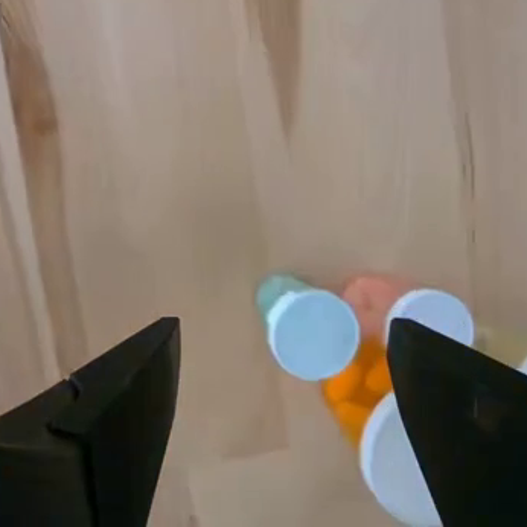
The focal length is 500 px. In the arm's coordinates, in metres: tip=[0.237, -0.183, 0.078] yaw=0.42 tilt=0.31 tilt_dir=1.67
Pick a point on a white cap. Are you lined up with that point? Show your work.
White cap: pixel (314, 328)
Where the gripper would land: (250, 290)
Offset right in the picture: about 0.015 m
Offset up in the picture: about -0.006 m
Picture right, in the arm's axes = (cos(yaw), sin(yaw)) = (cos(0.42), sin(0.42)) = (0.913, 0.408)
Picture up, in the arm's axes = (-sin(yaw), cos(yaw)) = (-0.408, 0.913)
Move = offset right * picture right + offset up * picture up = 0.015 * (0.913, 0.408) + (-0.006) * (-0.408, 0.913) = (0.016, 0.001) m
Goal = tip + move = (0.237, -0.183) + (0.016, 0.001) = (0.253, -0.182) m
Distance to move = sqrt(0.016^2 + 0.001^2) = 0.016 m
Lined up (within 0.02 m)? 0.016 < 0.02, so yes
